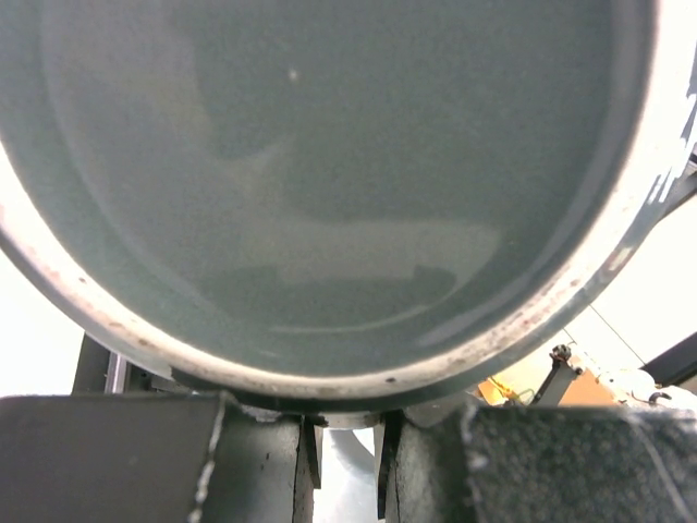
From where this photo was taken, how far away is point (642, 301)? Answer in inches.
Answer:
80 inches
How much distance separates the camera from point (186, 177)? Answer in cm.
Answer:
6 centimeters
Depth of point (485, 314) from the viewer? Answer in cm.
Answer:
7 centimeters
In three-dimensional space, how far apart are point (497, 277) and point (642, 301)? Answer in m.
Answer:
2.39 meters
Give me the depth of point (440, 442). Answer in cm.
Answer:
3 centimeters
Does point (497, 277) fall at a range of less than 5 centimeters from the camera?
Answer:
no
